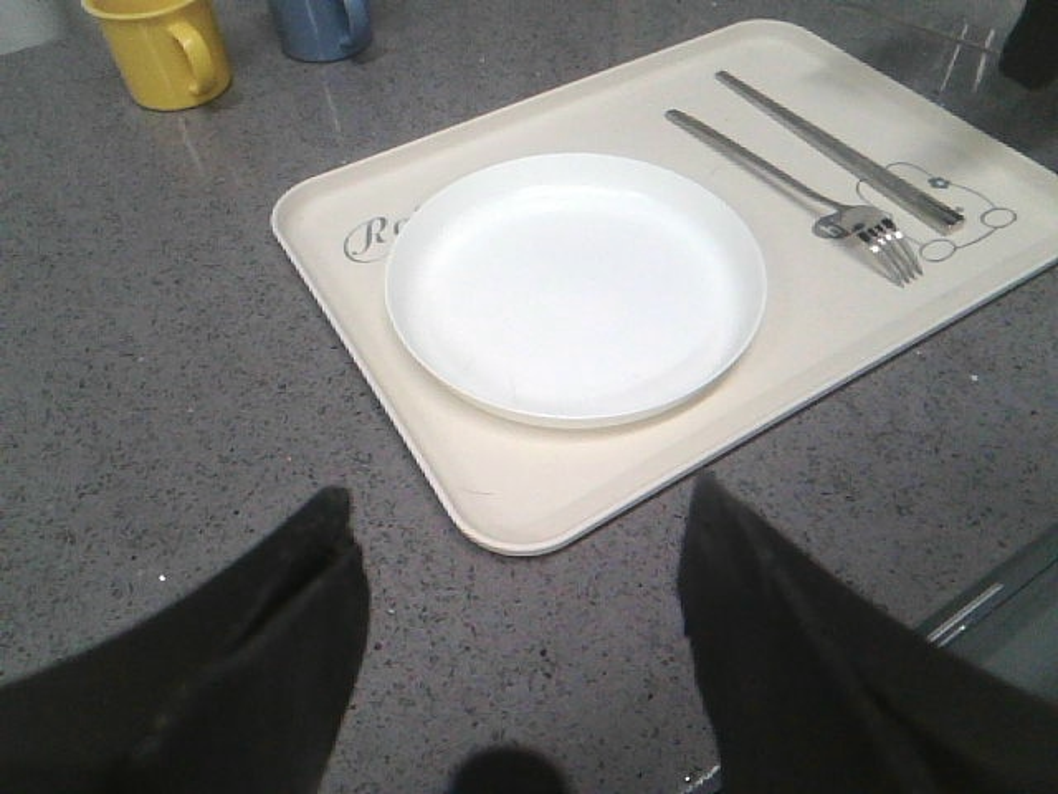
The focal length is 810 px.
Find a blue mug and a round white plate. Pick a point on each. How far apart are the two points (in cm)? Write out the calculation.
Blue mug: at (318, 28), depth: about 53.8 cm
Round white plate: at (579, 290), depth: about 40.4 cm
Gap across the image: about 24.6 cm
Depth gap = 53.8 - 40.4 = 13.4 cm
Total distance = sqrt(gap across the image^2 + depth gap^2) = sqrt(24.6^2 + 13.4^2) = 28.0 cm
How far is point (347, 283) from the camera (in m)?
0.414
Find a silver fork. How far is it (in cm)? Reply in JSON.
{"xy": [862, 222], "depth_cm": 42.6}
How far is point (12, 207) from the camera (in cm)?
46.8
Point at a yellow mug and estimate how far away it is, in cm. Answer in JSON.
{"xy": [167, 45], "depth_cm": 48.9}
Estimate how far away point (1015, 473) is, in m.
0.329
